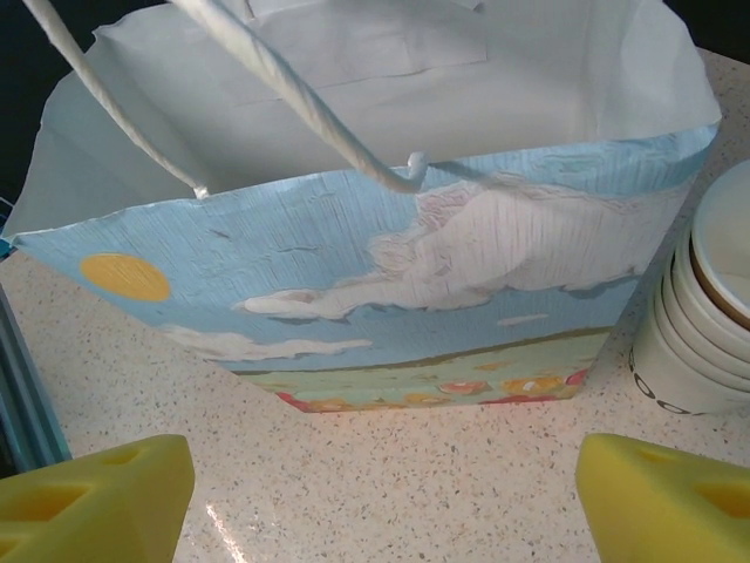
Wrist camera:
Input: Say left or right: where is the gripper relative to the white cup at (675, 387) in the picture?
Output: Left.
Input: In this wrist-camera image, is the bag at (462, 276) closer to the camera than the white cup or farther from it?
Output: Closer.
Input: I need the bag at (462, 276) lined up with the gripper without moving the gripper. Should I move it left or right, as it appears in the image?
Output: Left.
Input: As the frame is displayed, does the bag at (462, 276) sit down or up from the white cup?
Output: Up.
